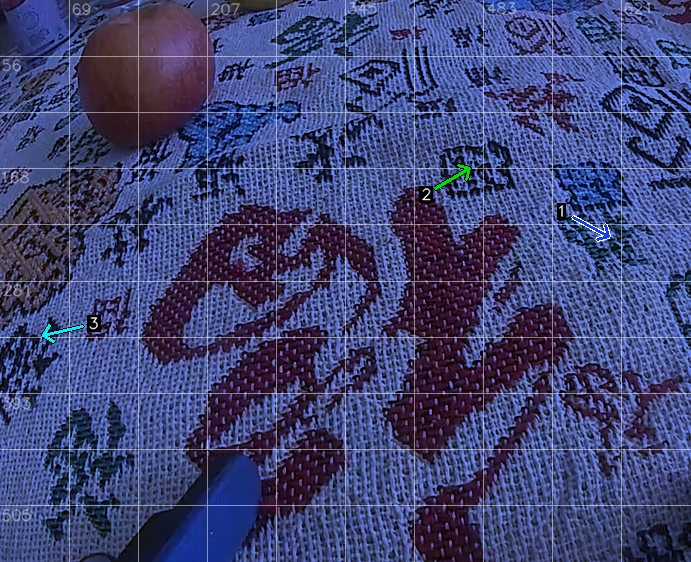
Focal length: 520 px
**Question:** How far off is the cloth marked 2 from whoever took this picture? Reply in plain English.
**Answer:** It's 16.6 centimeters away.

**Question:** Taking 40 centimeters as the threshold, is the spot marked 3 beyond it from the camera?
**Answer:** No.

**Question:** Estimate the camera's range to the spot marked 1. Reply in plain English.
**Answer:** 14.0 centimeters.

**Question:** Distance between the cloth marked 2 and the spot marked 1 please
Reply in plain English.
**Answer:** Estimated: 5.2 centimeters.

